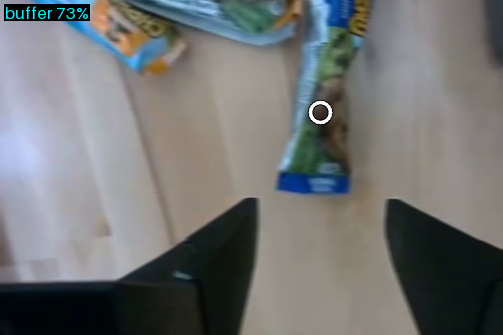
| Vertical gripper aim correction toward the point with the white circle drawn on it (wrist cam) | Up. |
